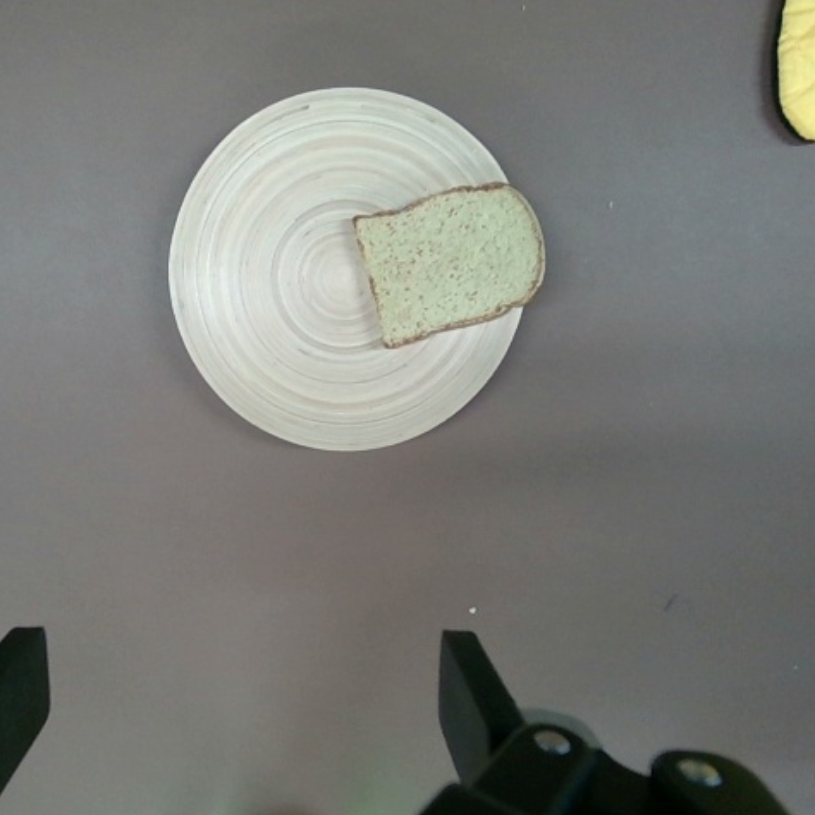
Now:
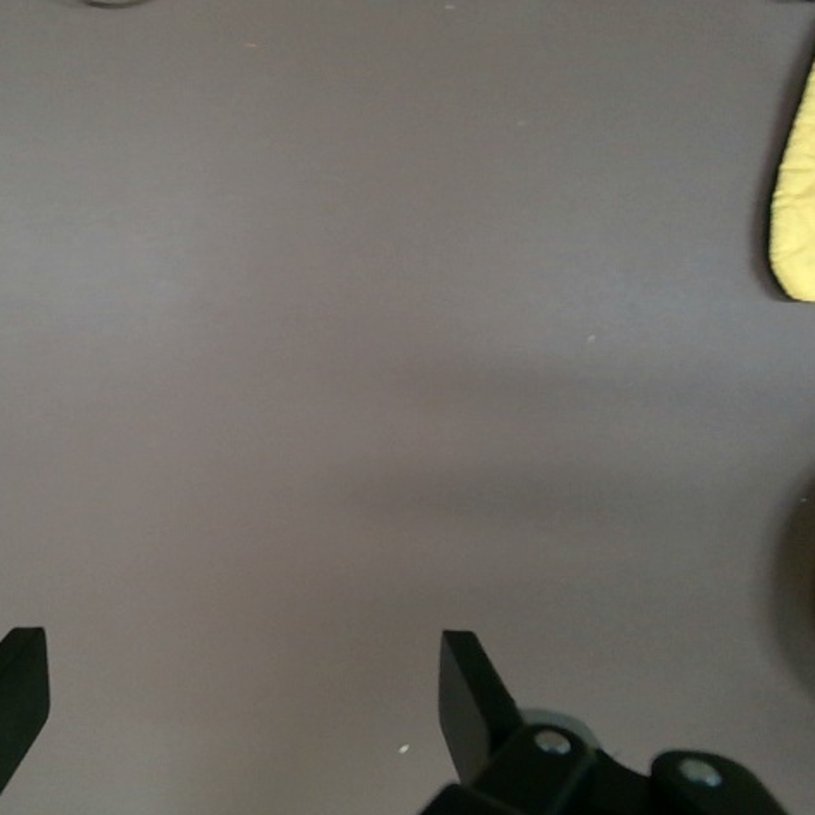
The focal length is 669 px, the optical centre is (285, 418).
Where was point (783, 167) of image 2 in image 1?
[785, 11]
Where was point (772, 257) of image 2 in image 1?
[782, 101]
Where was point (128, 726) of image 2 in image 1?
[220, 610]
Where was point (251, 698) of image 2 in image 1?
[329, 574]
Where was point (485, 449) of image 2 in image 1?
[521, 320]
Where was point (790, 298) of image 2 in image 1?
[803, 139]
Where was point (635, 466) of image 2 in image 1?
[665, 321]
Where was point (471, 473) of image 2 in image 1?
[510, 344]
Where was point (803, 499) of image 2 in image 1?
out of view
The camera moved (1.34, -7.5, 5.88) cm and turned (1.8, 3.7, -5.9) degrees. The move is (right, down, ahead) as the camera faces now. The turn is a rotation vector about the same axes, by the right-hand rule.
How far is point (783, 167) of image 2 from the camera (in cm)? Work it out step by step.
In image 1: (785, 11)
Lens distortion: small
Corrected for the turn = (785, 11) rotated by (-1.8, -3.7, 5.9) degrees = (748, 104)
Disparity in y = 104 - 167 = -63 px
Pixels from centre = 104 - 418 = -314 px
Depth = (focal length * move down - pixels from centre * move ahead) / disparity = (669 * (-7.5) - (-314) * 5.88) / (-63) = (-5017.5 - (-1846.32)) / (-63) = -3171.18 / (-63) = 50.3 cm
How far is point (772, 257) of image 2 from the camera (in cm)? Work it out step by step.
In image 1: (782, 101)
Lens distortion: small
Corrected for the turn = (782, 101) rotated by (-1.8, -3.7, 5.9) degrees = (739, 187)
Disparity in y = 187 - 257 = -70 px
Pixels from centre = 187 - 418 = -231 px
Depth = (focal length * move down - pixels from centre * move ahead) / disparity = (669 * (-7.5) - (-231) * 5.88) / (-70) = (-5017.5 - (-1358.28)) / (-70) = -3659.22 / (-70) = 52.3 cm
